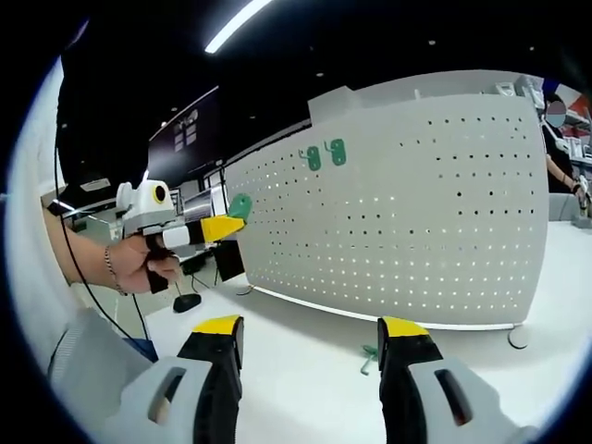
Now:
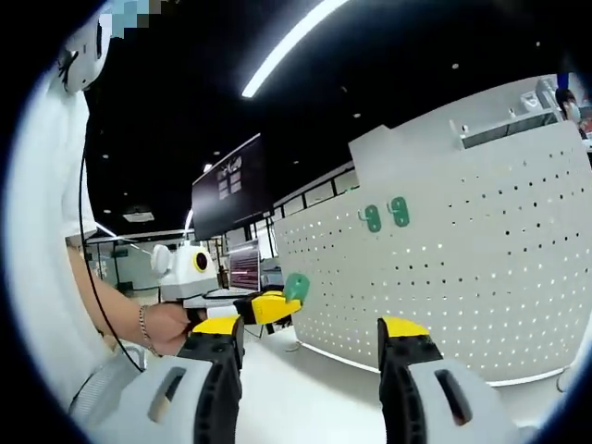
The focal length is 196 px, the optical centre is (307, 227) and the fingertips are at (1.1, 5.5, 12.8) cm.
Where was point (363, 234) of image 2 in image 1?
[304, 173]
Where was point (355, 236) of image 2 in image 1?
[297, 175]
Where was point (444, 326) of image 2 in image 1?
[396, 275]
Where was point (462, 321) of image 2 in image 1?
[413, 271]
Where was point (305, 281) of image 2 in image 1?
[248, 200]
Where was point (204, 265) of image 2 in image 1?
[162, 197]
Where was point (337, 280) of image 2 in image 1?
[282, 226]
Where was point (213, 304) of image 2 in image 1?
[168, 228]
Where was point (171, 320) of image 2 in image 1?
[133, 252]
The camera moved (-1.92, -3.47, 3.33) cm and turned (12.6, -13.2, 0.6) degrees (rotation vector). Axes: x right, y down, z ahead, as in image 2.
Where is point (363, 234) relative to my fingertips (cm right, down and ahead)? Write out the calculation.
In image 1: (304, 173)
Lens distortion: too large to triangulate
Depth by eye ≈ 32.8 cm
Right of the camera ≈ 9.6 cm
Down from the camera ≈ 1.3 cm
From the fingertips = (right, down, depth) - fingertips = (9.6, 1.3, 32.8) - (1.1, 5.5, 12.8) = (8.5, -4.2, 20.0) cm
Between the fingers? no
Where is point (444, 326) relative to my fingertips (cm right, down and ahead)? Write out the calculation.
In image 1: (396, 275)
Lens distortion: too large to triangulate
Depth by eye ≈ 21.4 cm
Right of the camera ≈ 20.8 cm
Down from the camera ≈ 15.1 cm
From the fingertips = (right, down, depth) - fingertips = (20.8, 15.1, 21.4) - (1.1, 5.5, 12.8) = (19.7, 9.6, 8.6) cm
Between the fingers? no
